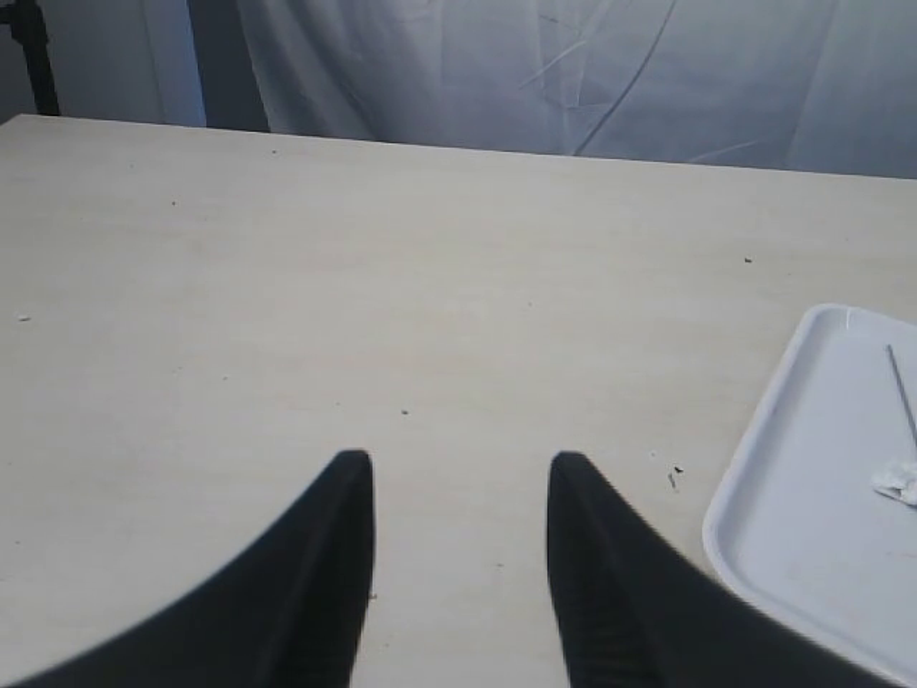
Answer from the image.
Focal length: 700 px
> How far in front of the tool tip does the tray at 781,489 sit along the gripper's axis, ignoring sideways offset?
6.8 in forward.
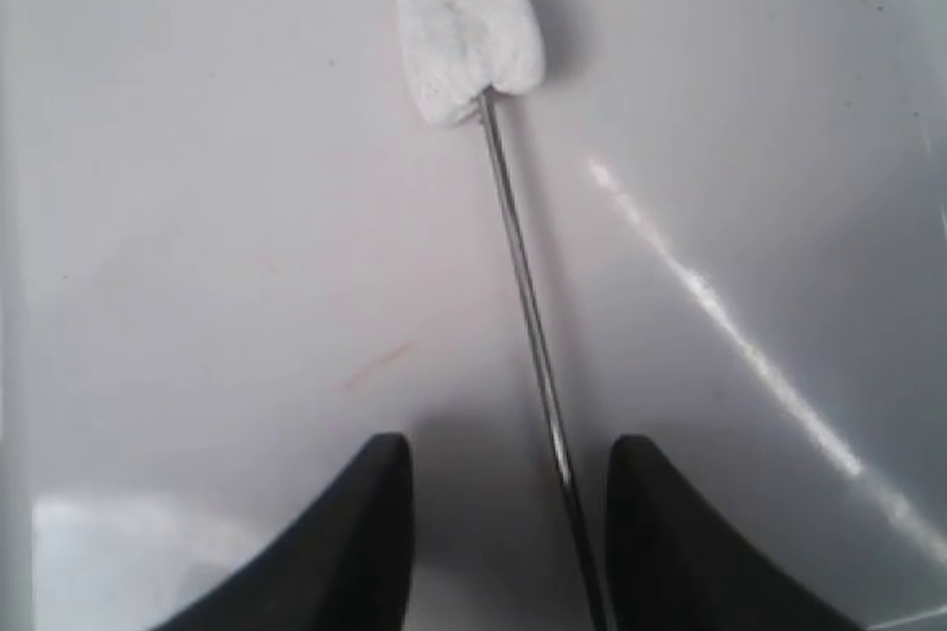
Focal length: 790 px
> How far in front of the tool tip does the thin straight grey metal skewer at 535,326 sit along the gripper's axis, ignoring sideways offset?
0.7 in forward.
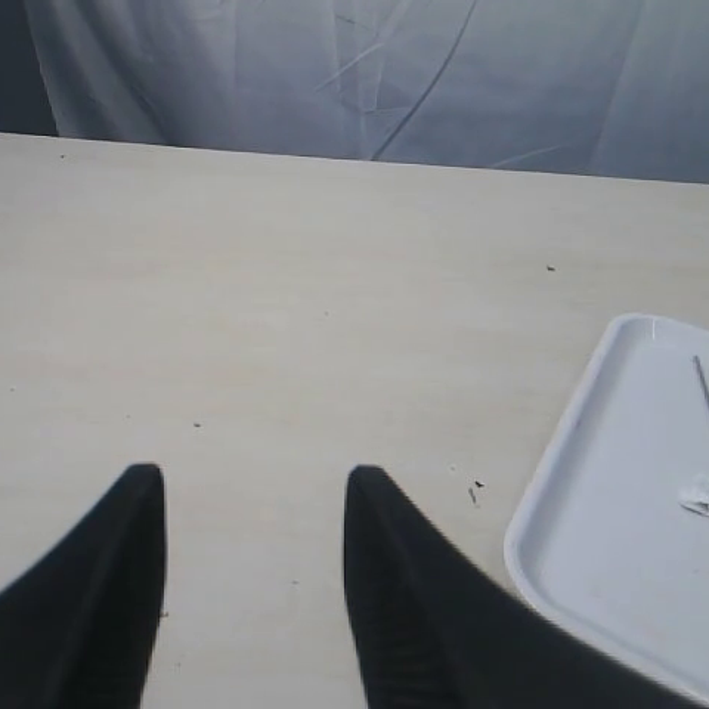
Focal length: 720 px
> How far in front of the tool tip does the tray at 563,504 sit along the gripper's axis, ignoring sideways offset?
6.7 in forward.
